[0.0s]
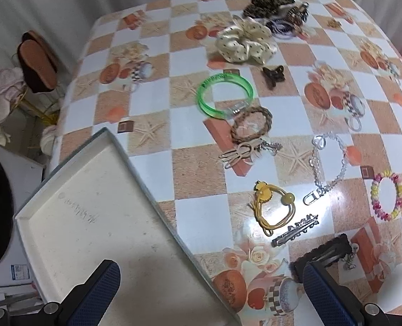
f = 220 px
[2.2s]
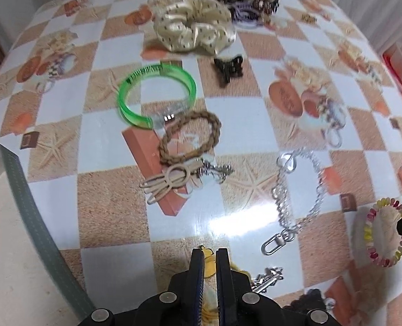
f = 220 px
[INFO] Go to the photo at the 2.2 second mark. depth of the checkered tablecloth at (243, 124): 0.214 m
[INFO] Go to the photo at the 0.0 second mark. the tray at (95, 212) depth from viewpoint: 0.261 m
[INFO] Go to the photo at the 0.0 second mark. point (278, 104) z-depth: 0.294 m
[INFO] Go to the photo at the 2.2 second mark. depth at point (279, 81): 0.244 m
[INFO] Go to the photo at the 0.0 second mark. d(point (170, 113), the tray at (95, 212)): 0.172 m
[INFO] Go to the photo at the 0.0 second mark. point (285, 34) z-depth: 0.353 m
